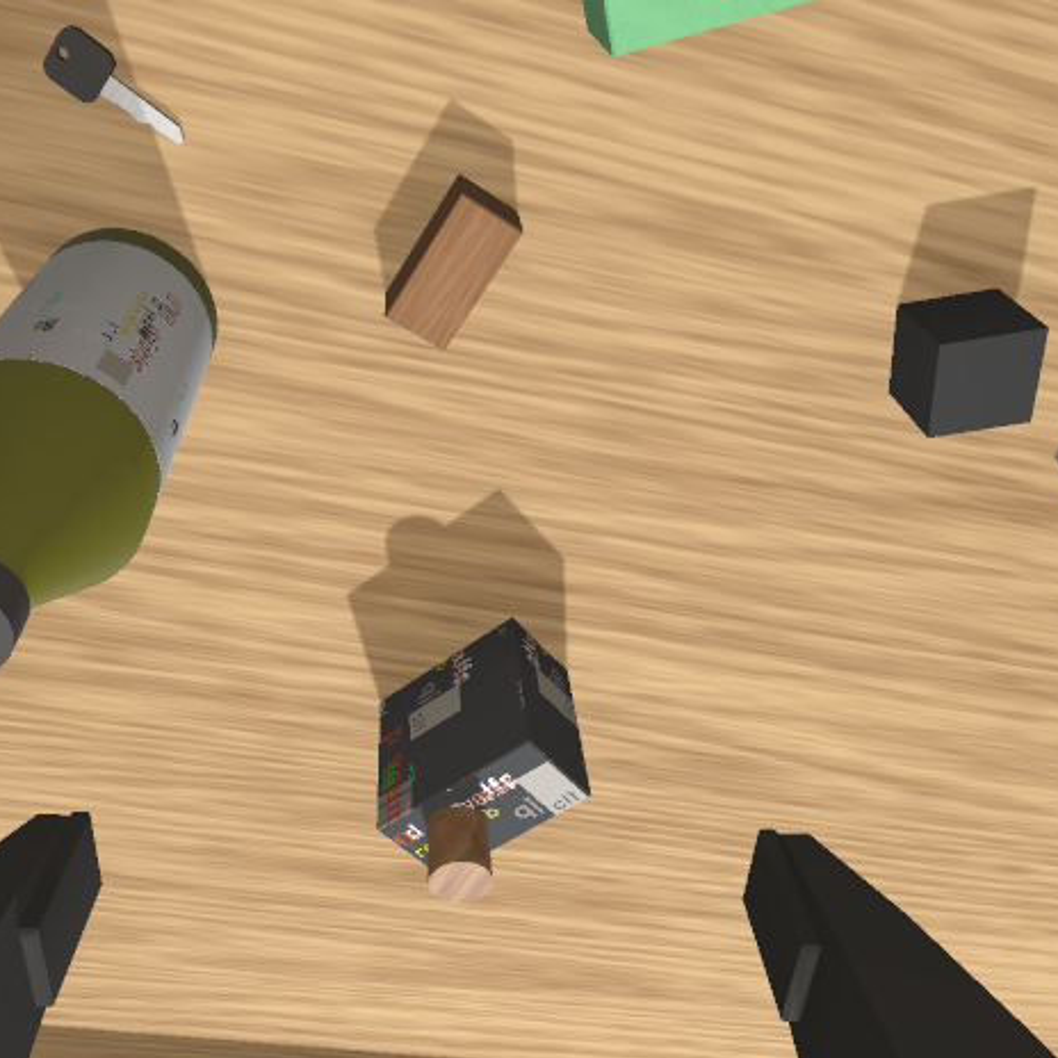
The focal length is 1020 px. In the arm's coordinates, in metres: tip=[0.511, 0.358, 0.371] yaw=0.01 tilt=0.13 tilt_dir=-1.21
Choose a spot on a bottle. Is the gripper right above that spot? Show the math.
Bottle: pixel (46, 448)
Spot straight below the gripper: (411, 162)
Error right in the picture ≈ -0.097 m
Error up in the picture ≈ -0.038 m
Picture right, in the arm's axes = (cos(yaw), sin(yaw)) = (cos(0.01), sin(0.01)) = (1.000, 0.010)
Picture up, in the arm's axes = (-sin(yaw), cos(yaw)) = (-0.010, 1.000)
Move = error right · picture right + error up · picture up = -0.097 · (1.000, 0.010) + (-0.038) · (-0.010, 1.000) = (-0.097, -0.039) m
New position = tip + move = (0.511, 0.358) + (-0.097, -0.039) = (0.414, 0.319) m
Distance to move = √((-0.097)² + (-0.039)²) = 0.105 m
Lined up (within 0.02 m)? 0.105 ≥ 0.02, so no
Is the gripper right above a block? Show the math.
Block: pixel (452, 263)
Spot straight below the gripper: (411, 162)
Error right in the picture ≈ 0.015 m
Error up in the picture ≈ -0.028 m
Picture right, in the arm's axes = (cos(yaw), sin(yaw)) = (cos(0.01), sin(0.01)) = (1.000, 0.010)
Picture up, in the arm's axes = (-sin(yaw), cos(yaw)) = (-0.010, 1.000)
Move = error right · picture right + error up · picture up = 0.015 · (1.000, 0.010) + (-0.028) · (-0.010, 1.000) = (0.015, -0.028) m
New position = tip + move = (0.511, 0.358) + (0.015, -0.028) = (0.526, 0.330) m
Distance to move = √(0.015² + (-0.028)²) = 0.032 m
Lined up (within 0.02 m)? 0.032 ≥ 0.02, so no
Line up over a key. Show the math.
Key: pixel (99, 78)
Spot straight below the gripper: (411, 162)
Error right in the picture ≈ -0.108 m
Error up in the picture ≈ 0.026 m
Picture right, in the arm's axes = (cos(yaw), sin(yaw)) = (cos(0.01), sin(0.01)) = (1.000, 0.010)
Picture up, in the arm's axes = (-sin(yaw), cos(yaw)) = (-0.010, 1.000)
Move = error right · picture right + error up · picture up = -0.108 · (1.000, 0.010) + 0.026 · (-0.010, 1.000) = (-0.108, 0.025) m
New position = tip + move = (0.511, 0.358) + (-0.108, 0.025) = (0.403, 0.383) m
Distance to move = √((-0.108)² + 0.025²) = 0.111 m
Lined up already (within 0.02 m)? 0.111 ≥ 0.02, so no
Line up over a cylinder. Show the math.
Cylinder: pixel (459, 853)
Spot straight below the gripper: (411, 162)
Error right in the picture ≈ 0.021 m
Error up in the picture ≈ -0.254 m
Picture right, in the arm's axes = (cos(yaw), sin(yaw)) = (cos(0.01), sin(0.01)) = (1.000, 0.010)
Picture up, in the arm's axes = (-sin(yaw), cos(yaw)) = (-0.010, 1.000)
Move = error right · picture right + error up · picture up = 0.021 · (1.000, 0.010) + (-0.254) · (-0.010, 1.000) = (0.024, -0.254) m
New position = tip + move = (0.511, 0.358) + (0.024, -0.254) = (0.535, 0.104) m
Distance to move = √(0.024² + (-0.254)²) = 0.255 m
Lined up already (within 0.02 m)? 0.255 ≥ 0.02, so no
